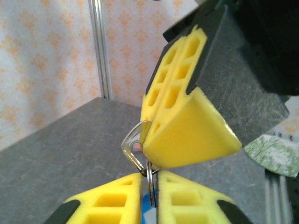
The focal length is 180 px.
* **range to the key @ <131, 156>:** 83 millimetres
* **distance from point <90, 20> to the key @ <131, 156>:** 810 millimetres
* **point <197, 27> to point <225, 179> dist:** 460 millimetres
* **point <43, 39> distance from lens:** 601 millimetres
